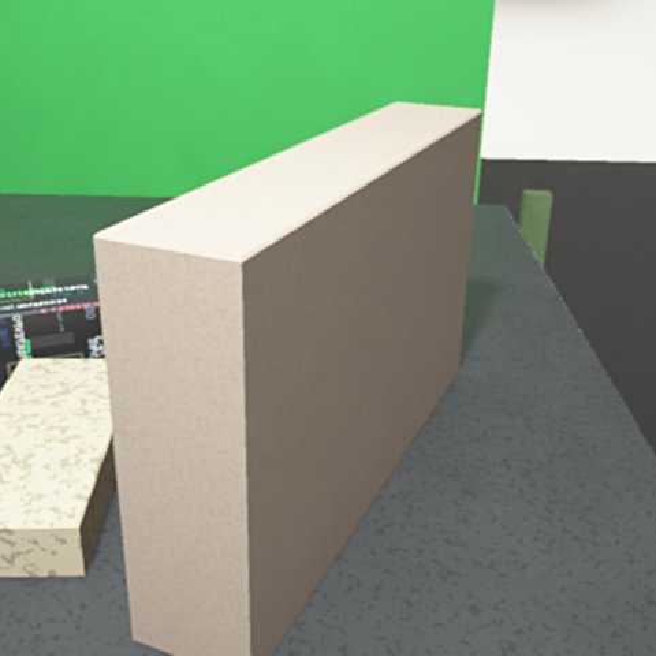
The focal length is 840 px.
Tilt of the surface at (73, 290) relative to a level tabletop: 0 degrees
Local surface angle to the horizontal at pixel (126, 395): 90 degrees
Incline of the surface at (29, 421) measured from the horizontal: 0 degrees
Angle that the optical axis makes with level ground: 24 degrees
